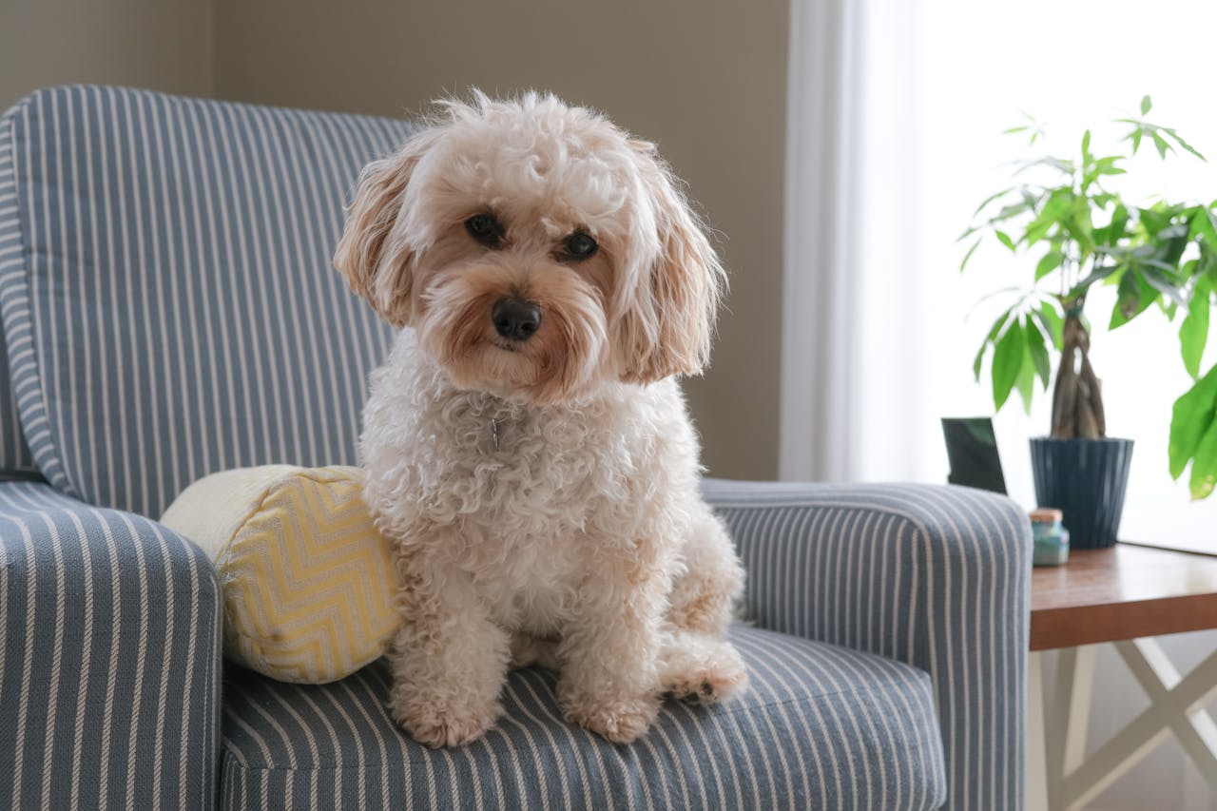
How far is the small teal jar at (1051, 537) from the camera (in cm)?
186.6
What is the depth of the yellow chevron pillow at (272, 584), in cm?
117.2
